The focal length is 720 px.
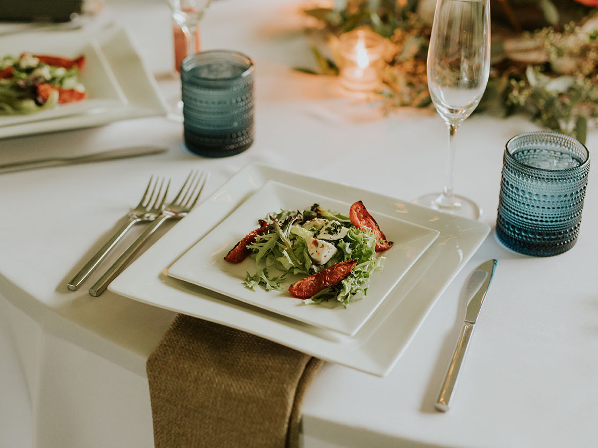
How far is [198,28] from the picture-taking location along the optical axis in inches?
58.0

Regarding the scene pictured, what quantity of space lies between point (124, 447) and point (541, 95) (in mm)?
905

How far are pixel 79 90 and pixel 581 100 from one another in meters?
0.89

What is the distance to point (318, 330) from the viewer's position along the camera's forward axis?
0.76 m

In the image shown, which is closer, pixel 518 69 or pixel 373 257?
pixel 373 257

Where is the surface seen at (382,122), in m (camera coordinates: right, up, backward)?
(0.15, 0.18, -1.31)

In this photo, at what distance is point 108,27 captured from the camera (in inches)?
60.6

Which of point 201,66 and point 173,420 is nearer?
point 173,420

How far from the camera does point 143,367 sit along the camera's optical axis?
0.78m

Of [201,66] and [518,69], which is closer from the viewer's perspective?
[201,66]

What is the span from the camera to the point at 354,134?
127cm

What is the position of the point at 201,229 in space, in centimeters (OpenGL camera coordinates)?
(-13, -1, -93)

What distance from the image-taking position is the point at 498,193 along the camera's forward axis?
1090 millimetres

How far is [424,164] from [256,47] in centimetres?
58

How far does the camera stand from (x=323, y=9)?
5.20 feet

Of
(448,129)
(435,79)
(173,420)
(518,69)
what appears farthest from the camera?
(518,69)

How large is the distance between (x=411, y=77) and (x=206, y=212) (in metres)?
0.63

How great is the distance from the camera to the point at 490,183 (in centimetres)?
112

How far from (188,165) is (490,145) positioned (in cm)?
50

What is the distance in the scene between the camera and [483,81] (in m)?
0.91

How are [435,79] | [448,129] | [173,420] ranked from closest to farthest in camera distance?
[173,420]
[435,79]
[448,129]

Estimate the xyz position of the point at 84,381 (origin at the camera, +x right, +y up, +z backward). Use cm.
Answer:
(-26, -19, -87)

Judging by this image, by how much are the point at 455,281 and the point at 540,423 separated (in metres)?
0.23
